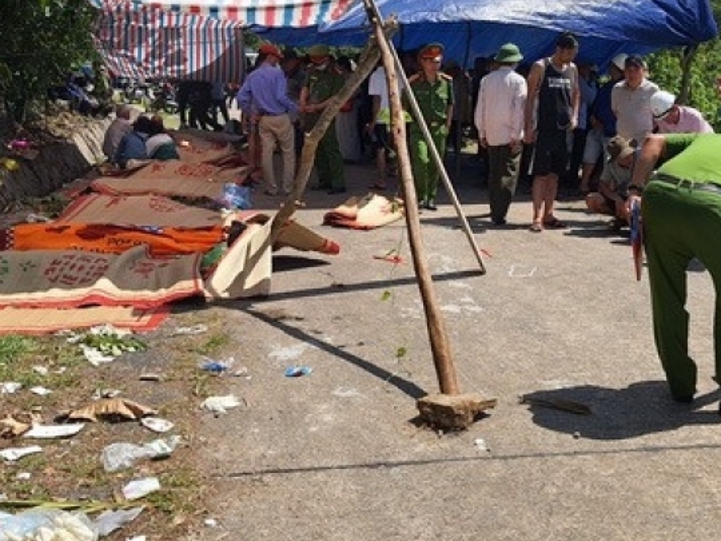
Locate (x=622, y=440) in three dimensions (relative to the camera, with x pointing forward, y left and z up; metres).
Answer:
(4.60, -1.27, -0.82)

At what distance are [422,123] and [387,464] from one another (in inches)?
174

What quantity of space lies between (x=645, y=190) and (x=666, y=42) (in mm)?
8697

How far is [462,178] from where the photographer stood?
14081mm

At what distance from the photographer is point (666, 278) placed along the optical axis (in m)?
4.78

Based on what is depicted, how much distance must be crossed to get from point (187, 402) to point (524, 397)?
1848 millimetres

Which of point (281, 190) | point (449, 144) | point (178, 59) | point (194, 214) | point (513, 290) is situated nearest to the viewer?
point (513, 290)

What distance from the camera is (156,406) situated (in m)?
5.33

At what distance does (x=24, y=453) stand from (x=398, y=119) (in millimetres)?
3399

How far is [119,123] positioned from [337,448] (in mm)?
9597

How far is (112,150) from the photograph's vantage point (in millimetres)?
13240

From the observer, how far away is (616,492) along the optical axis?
4064 mm

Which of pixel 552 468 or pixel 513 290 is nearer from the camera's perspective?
pixel 552 468

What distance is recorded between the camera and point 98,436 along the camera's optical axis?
4.94m

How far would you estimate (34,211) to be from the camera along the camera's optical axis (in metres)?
11.0

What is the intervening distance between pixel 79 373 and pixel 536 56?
11297 mm

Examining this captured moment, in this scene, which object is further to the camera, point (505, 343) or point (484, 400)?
point (505, 343)

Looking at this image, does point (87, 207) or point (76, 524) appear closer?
point (76, 524)

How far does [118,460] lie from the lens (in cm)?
459

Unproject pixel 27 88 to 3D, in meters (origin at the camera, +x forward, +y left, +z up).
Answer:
(13.54, 4.55, 2.49)

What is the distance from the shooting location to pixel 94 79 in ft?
59.5

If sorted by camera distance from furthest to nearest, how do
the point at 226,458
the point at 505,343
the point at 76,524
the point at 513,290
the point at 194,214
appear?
the point at 194,214, the point at 513,290, the point at 505,343, the point at 226,458, the point at 76,524

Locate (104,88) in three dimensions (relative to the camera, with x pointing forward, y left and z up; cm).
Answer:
(1858, 482, 344)
